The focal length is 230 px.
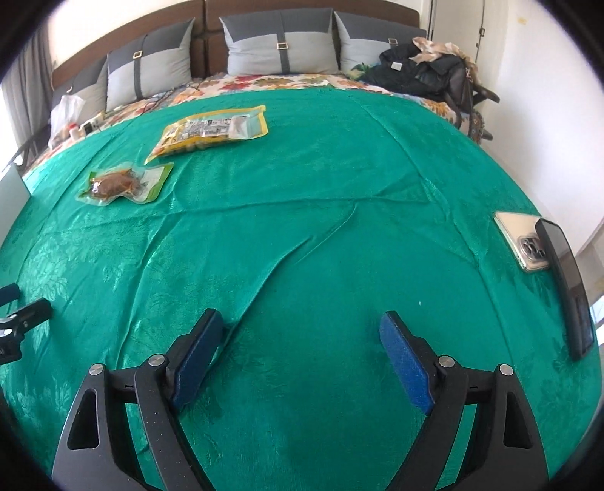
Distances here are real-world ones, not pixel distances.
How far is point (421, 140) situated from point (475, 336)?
0.276 meters

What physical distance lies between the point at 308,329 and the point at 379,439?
72mm

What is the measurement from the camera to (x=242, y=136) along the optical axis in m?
0.230

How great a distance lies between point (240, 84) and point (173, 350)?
1016 millimetres

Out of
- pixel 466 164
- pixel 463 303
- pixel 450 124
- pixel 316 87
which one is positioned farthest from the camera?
pixel 316 87

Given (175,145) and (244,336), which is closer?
(244,336)

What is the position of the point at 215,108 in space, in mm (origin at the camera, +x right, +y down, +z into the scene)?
(-155, -261, 352)

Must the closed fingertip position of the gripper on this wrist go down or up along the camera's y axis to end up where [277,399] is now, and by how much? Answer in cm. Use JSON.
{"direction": "down", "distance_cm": 3.6}

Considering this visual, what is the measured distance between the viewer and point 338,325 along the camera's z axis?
4.75 inches

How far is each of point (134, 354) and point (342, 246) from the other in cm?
15.1

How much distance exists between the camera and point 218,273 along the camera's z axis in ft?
0.457

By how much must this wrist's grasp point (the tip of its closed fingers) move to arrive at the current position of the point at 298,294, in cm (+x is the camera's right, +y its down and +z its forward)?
(-0.2, -1.1, 0.3)

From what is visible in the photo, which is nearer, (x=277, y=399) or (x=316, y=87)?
(x=277, y=399)

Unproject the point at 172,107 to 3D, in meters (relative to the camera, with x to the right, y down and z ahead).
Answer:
(-0.285, -0.321, 0.394)

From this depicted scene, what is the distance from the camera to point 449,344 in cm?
11.0

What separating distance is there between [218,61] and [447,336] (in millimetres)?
1451

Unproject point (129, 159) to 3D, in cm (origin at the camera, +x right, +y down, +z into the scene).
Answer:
(-24.0, -12.7, 24.6)

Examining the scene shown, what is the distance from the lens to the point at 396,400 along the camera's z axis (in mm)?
94

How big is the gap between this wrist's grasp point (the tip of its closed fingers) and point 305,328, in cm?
1.1

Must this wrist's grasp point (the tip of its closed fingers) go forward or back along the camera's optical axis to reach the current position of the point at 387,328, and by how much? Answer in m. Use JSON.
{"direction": "back", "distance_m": 0.027}

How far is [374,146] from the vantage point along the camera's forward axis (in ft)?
0.813

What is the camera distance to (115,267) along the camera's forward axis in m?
0.138

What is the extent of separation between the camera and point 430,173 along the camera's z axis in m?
0.219

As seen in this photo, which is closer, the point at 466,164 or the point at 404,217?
the point at 404,217

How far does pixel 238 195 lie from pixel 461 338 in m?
0.195

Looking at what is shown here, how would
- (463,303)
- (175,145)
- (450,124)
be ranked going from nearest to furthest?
(463,303) < (175,145) < (450,124)

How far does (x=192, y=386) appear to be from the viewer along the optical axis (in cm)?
6.6
